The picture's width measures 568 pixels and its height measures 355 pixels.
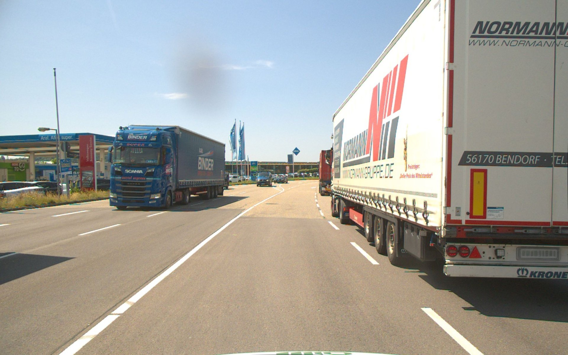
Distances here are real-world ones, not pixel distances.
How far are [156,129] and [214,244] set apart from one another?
553 inches

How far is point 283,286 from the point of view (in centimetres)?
698

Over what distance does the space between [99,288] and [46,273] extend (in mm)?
1494

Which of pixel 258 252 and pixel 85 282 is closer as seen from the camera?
pixel 85 282

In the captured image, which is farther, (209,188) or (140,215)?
(209,188)

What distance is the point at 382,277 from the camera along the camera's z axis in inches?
298

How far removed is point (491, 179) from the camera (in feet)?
17.1

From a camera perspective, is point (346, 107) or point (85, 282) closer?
point (85, 282)

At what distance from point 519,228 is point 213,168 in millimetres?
29562

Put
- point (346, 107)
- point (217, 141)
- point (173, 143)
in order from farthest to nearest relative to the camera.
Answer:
point (217, 141), point (173, 143), point (346, 107)

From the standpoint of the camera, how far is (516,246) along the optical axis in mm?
7828

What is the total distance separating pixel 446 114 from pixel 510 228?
4.57 ft

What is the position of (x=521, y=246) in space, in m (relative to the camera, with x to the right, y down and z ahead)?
(3.96, 1.17, 8.12)

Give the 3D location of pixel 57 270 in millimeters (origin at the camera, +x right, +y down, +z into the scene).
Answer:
(-3868, 1532, 7995)

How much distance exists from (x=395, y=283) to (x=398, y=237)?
1553 mm

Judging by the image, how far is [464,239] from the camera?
516 cm

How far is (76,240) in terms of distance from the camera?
11.7 metres

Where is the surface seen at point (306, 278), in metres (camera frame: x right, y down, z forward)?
(0.27, 1.52, 7.33)

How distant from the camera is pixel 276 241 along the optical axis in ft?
39.2

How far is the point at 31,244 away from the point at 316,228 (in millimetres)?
7999

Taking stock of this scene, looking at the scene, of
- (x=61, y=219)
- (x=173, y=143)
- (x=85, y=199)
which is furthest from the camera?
(x=85, y=199)

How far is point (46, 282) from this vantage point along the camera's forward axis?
7.04 m

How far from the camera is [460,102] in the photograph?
5.24 m
